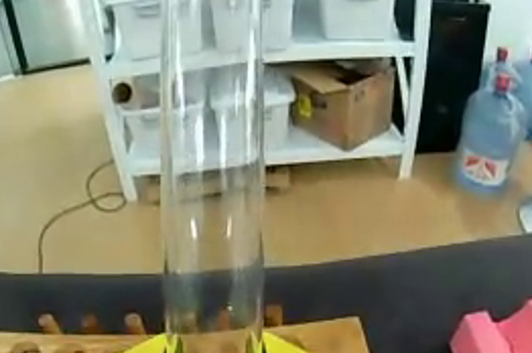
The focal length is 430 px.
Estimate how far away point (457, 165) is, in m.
1.617
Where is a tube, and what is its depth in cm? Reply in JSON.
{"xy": [210, 90], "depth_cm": 9.1}
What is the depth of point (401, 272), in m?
0.356
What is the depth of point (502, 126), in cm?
134.9
